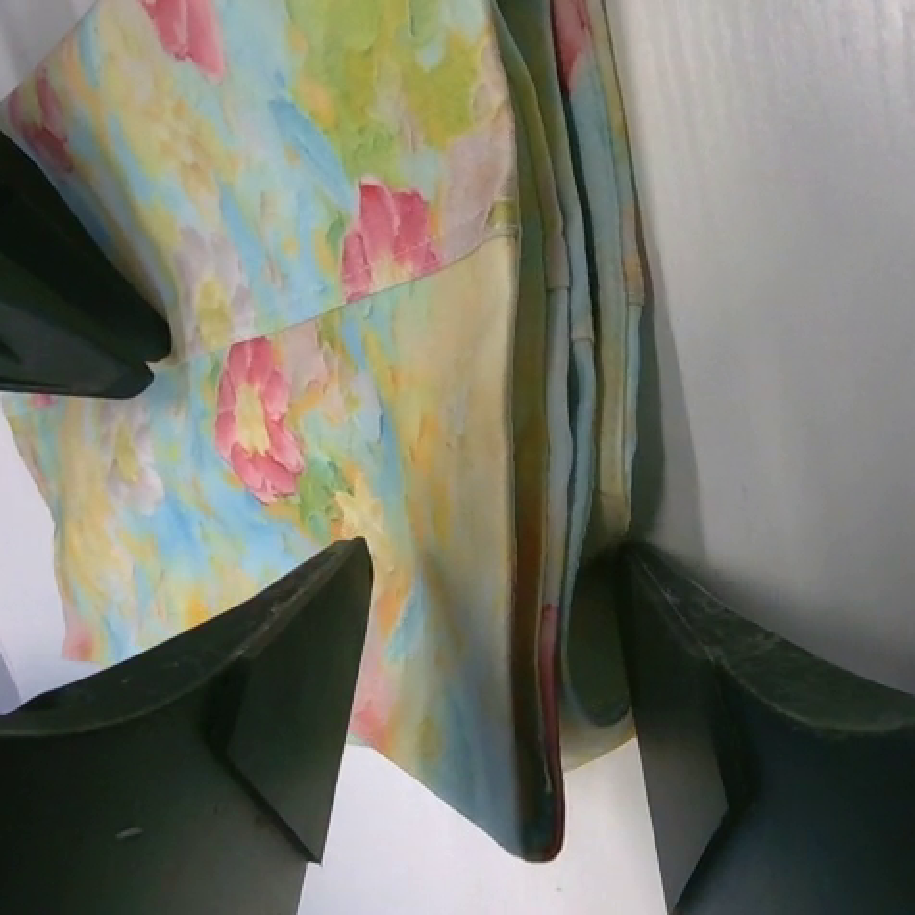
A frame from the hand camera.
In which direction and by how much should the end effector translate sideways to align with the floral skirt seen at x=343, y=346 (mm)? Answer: 34 millimeters left
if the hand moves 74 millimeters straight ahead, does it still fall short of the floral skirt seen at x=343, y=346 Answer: No
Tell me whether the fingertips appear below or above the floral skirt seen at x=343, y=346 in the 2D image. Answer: Below
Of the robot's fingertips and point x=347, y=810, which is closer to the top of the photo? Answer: The robot's fingertips
